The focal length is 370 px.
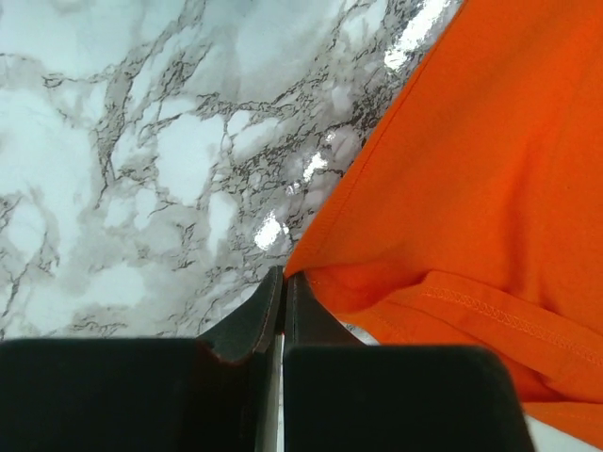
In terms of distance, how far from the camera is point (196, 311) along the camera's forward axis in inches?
9.70

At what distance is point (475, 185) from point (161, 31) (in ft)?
0.650

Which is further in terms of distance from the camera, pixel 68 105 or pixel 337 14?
pixel 68 105

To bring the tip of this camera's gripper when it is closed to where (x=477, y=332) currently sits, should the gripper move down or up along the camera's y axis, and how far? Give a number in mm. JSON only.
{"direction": "down", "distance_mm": 42}

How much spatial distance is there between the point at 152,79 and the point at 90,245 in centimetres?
11.5

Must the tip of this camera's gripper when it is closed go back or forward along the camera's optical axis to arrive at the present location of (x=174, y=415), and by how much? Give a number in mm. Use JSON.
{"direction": "back", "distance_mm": 115}

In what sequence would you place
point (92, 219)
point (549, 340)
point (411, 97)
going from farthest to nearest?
1. point (92, 219)
2. point (549, 340)
3. point (411, 97)

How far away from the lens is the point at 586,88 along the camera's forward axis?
188 millimetres

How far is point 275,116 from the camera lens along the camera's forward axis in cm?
21.5

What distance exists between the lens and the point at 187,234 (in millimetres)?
236

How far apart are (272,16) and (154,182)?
121 millimetres

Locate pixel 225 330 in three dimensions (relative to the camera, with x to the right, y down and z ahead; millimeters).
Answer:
(-18, 23, 86)

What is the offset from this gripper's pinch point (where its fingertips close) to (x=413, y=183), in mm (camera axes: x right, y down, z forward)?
(65, -44, 50)

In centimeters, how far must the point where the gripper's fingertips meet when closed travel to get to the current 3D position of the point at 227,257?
9.7

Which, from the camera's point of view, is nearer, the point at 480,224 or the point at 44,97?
the point at 480,224

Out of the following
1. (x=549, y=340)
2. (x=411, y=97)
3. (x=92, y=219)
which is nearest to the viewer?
(x=411, y=97)

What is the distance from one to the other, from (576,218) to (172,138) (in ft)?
0.782

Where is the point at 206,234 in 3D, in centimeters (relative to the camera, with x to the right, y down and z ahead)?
(-6.2, 0.3, 23.5)

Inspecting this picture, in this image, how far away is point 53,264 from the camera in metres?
0.250

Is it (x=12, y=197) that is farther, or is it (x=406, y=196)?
(x=12, y=197)

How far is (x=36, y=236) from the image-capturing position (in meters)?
0.247

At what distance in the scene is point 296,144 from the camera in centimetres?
21.7

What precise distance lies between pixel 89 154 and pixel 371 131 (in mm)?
176

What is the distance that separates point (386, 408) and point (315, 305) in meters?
0.073

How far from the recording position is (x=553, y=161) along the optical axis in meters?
0.198

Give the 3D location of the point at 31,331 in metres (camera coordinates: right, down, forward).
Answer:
(-0.197, 0.073, 0.263)

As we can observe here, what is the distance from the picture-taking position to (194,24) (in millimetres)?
209
